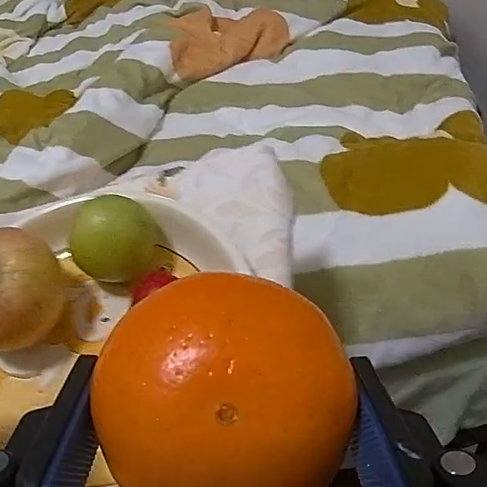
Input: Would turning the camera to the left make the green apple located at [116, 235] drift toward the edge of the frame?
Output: No
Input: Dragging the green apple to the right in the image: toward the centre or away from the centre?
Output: Toward the centre
